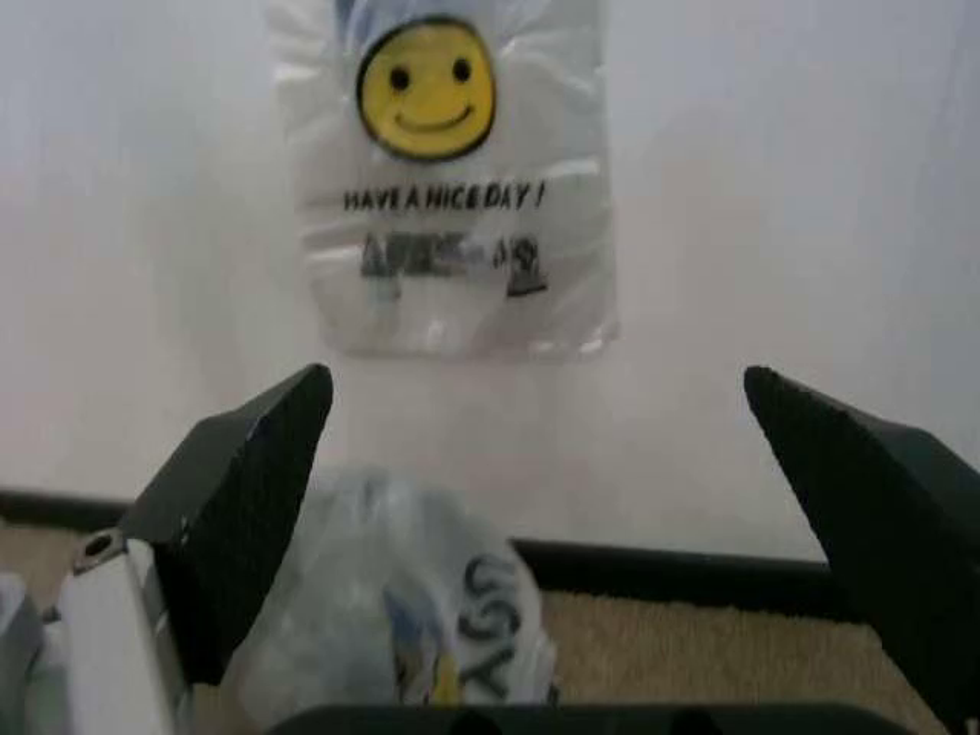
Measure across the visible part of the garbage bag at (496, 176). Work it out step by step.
Actual span ≈ 29.9 cm
Opposite edges: (292, 187), (609, 171)
Apparent span = √((609 - 292)² + (187 - 171)²) = 317 px
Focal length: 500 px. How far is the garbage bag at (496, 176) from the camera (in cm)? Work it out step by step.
Distance from the camera = focal length × actual span / apparent span = 500 × 29.9 / 317 = 47.2 cm
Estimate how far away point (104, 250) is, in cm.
57.4
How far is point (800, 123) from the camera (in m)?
0.372
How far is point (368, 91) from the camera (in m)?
0.430
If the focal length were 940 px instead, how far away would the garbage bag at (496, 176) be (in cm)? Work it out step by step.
Distance from the camera = focal length × actual span / apparent span = 940 × 29.9 / 317 = 88.7 cm
